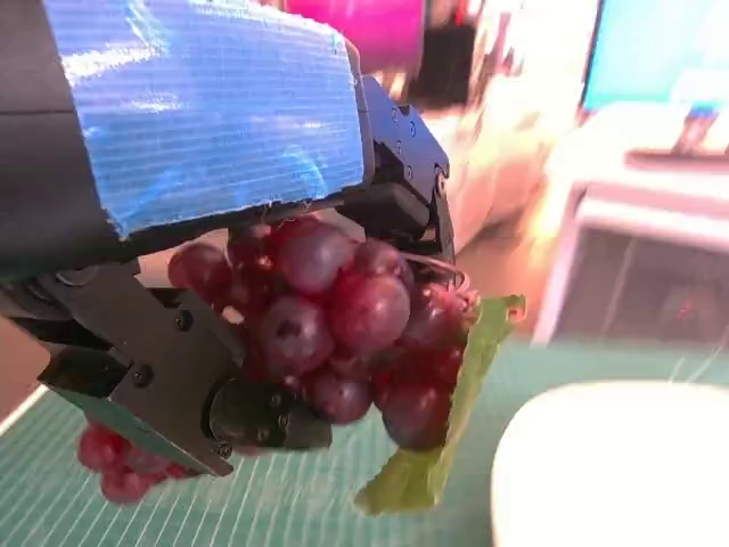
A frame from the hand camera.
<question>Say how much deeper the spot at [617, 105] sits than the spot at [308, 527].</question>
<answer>Roughly 852 millimeters.</answer>
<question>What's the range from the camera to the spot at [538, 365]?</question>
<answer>That's 385 millimeters.</answer>
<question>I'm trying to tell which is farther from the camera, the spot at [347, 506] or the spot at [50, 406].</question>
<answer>The spot at [50, 406] is the more distant one.</answer>
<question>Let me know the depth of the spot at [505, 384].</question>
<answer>Estimated at 362 millimeters.</answer>
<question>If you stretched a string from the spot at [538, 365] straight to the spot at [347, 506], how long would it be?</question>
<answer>Roughly 213 millimeters.</answer>
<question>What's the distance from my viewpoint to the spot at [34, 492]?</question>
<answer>The depth is 253 millimeters.</answer>
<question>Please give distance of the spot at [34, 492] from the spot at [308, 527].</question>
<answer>I get 159 millimeters.</answer>
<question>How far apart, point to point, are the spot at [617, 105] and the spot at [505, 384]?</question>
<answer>Straight line: 1031 millimeters.</answer>
